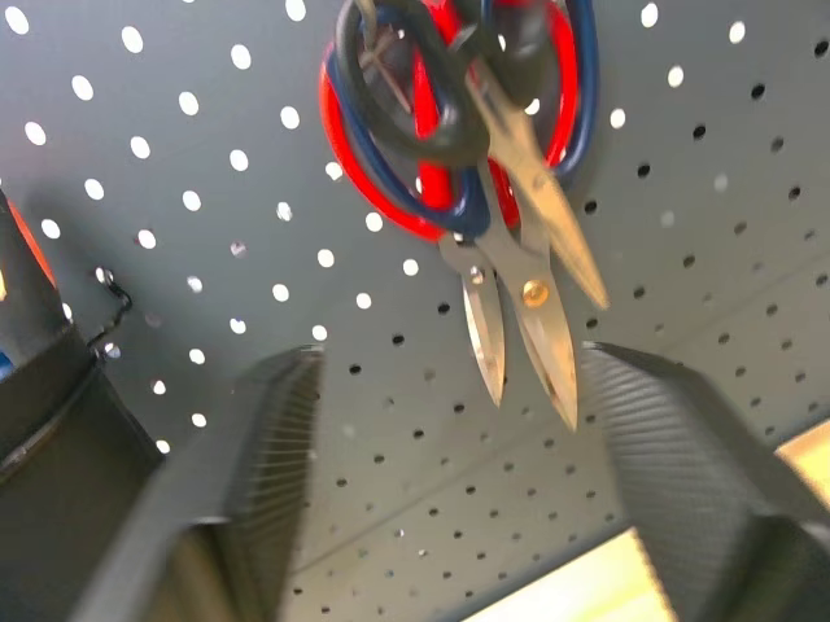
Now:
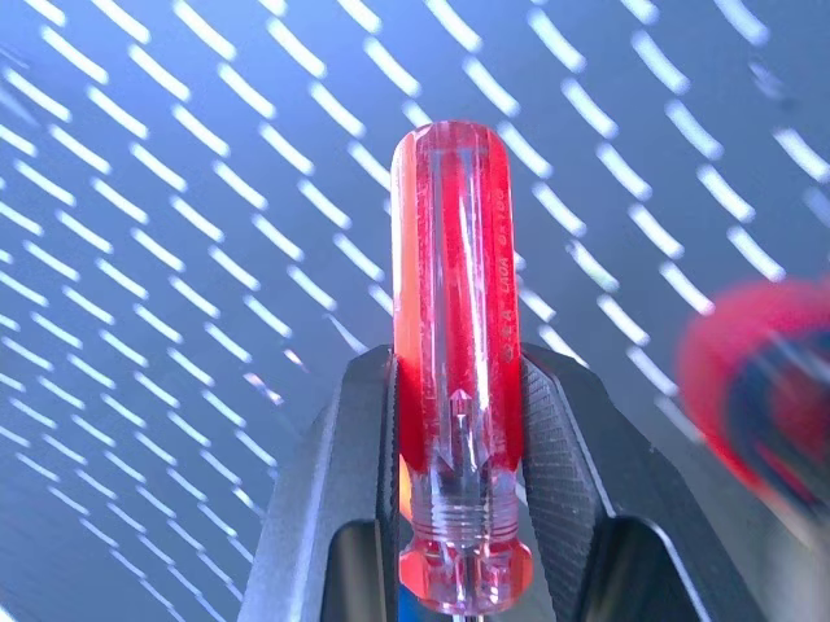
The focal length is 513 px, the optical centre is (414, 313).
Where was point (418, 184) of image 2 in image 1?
out of view
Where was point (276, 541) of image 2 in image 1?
on the gripper
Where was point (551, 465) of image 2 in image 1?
on the gripper
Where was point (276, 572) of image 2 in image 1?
on the gripper
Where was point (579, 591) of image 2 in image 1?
on the gripper
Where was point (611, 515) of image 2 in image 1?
on the gripper
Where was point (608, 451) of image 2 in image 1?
on the gripper
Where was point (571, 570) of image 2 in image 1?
on the gripper
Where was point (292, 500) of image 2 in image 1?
on the gripper
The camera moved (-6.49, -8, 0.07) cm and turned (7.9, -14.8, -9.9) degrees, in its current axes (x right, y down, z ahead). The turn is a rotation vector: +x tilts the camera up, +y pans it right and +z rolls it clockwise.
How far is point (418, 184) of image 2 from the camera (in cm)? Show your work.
Same point in image 1: out of view, so can't triangulate
Depth ~ 9.5 cm
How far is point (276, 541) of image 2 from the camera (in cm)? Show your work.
Same point in image 1: it moves with the camera, so can't triangulate
Depth ~ 5.9 cm
